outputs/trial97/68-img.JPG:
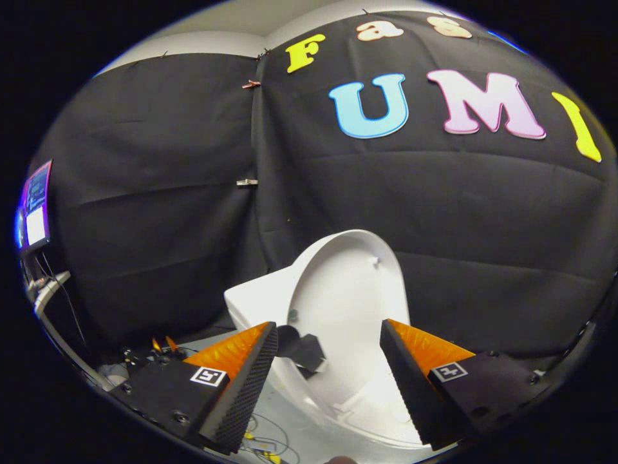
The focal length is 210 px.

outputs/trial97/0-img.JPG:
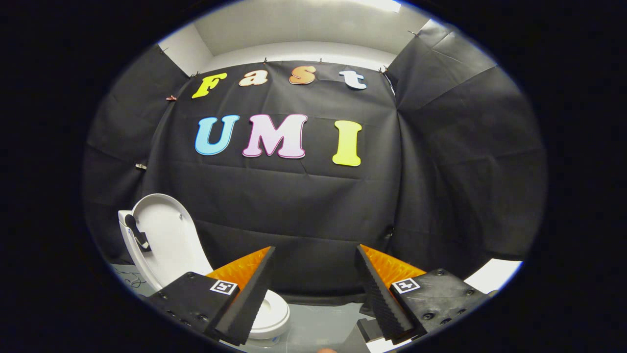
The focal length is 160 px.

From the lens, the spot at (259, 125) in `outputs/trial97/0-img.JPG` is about 891 millimetres away.
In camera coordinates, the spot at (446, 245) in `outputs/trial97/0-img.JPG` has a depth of 480 millimetres.
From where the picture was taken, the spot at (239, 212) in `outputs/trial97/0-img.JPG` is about 783 millimetres away.
